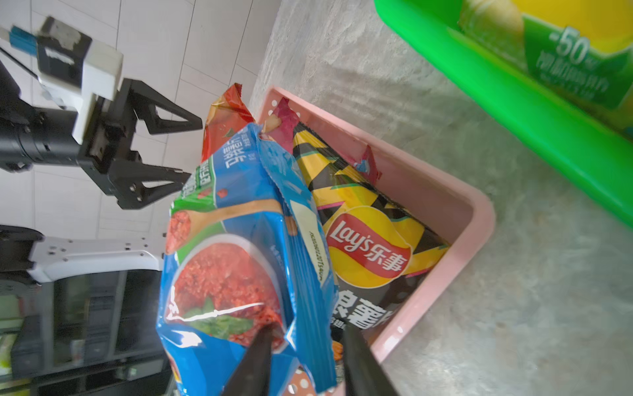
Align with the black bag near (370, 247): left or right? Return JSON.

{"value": "right"}

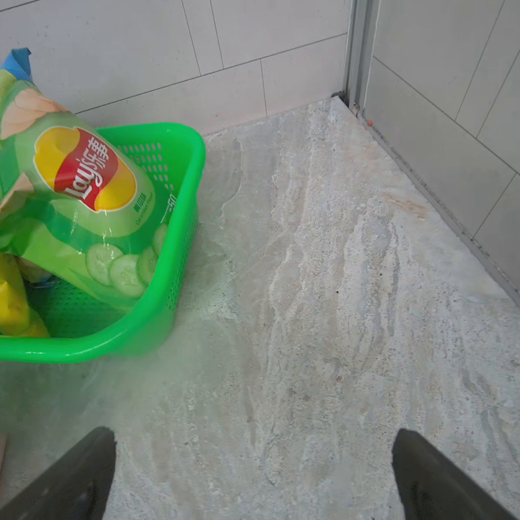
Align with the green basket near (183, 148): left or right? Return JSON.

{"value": "left"}

